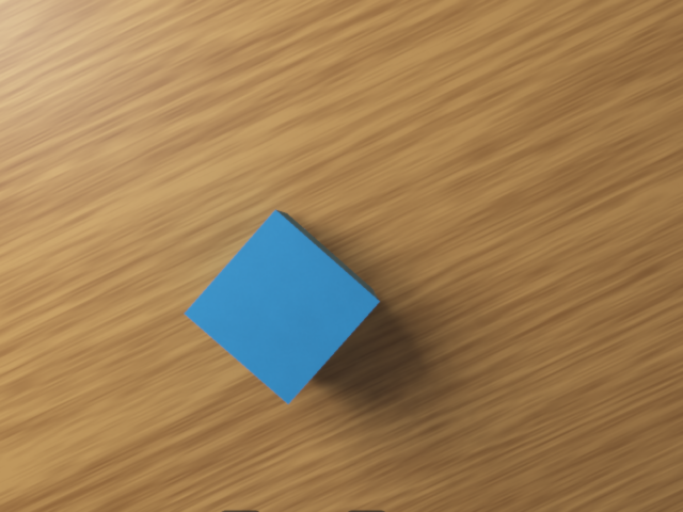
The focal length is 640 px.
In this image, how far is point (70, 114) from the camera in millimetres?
273

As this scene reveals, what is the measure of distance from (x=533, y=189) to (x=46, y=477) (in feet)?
0.810

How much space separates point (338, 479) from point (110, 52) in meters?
0.210

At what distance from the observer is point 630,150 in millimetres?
274

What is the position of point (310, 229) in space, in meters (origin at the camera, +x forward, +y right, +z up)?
(0.275, -0.014, 0.011)

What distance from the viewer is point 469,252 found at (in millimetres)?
276

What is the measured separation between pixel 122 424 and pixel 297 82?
0.548 feet

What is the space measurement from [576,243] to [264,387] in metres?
0.150

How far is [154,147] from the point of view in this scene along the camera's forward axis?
0.273 metres

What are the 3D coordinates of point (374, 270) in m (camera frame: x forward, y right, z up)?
(0.276, 0.014, -0.006)

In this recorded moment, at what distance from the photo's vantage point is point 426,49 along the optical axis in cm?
27.2

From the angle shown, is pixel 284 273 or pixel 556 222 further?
pixel 556 222

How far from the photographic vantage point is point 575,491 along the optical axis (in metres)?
0.280

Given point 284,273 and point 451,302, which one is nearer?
point 284,273

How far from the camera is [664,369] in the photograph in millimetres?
278

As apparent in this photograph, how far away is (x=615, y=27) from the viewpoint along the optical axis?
272 millimetres
